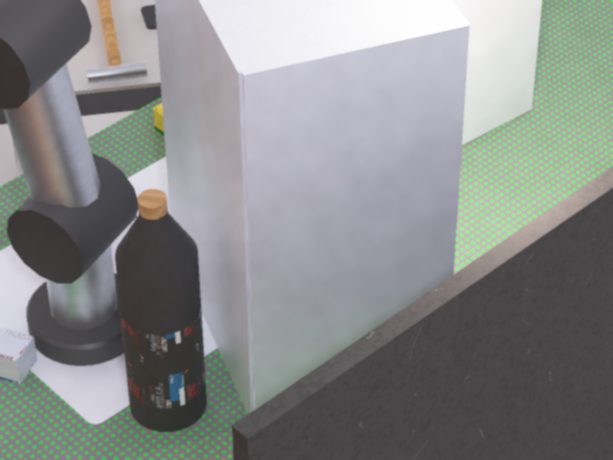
The real-world distance between the spot at column 97, row 336 and the bottle located at column 161, row 318 is approximately 20 cm.
The real-world distance between the spot at column 213, row 164 and the spot at column 155, row 151 is approximately 49 cm.
The real-world distance between the spot at column 491, row 31 and the spot at column 133, row 350 is approximately 66 cm.
The real-world distance between the spot at column 38, row 24 and the spot at column 263, row 105 is approximately 27 cm.
From the lens, the bottle located at column 161, row 318 is about 203 cm away.
